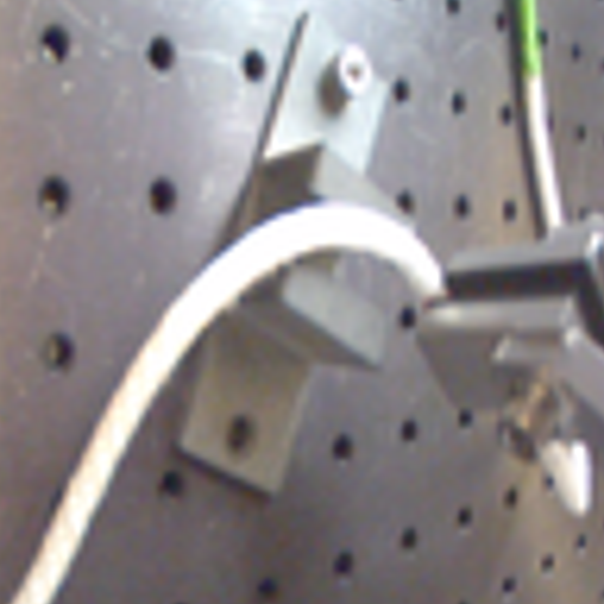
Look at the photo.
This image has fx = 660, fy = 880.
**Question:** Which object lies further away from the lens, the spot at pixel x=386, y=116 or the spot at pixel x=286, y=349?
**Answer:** The spot at pixel x=386, y=116.

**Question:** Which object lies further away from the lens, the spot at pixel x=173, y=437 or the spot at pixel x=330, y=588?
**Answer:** The spot at pixel x=330, y=588.

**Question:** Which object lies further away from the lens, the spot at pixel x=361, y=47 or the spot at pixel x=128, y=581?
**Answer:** The spot at pixel x=361, y=47.

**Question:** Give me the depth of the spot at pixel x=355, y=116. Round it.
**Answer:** Approx. 17 centimetres.

